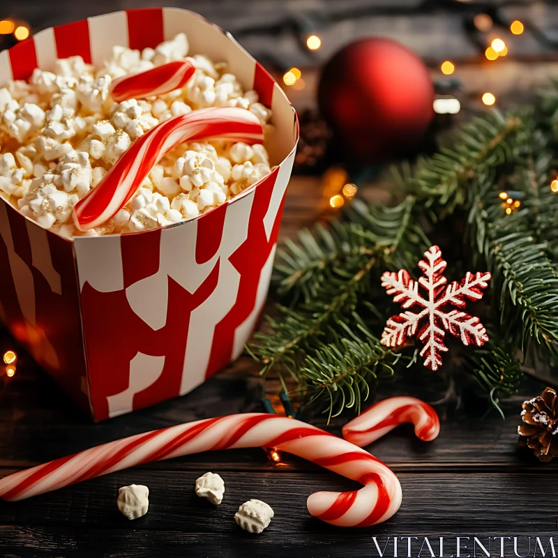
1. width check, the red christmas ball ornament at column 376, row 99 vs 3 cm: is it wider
yes
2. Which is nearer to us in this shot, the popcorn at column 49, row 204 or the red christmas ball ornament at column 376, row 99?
the popcorn
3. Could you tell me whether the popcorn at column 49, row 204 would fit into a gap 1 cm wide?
no
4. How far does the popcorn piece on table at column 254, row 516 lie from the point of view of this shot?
45.2 cm
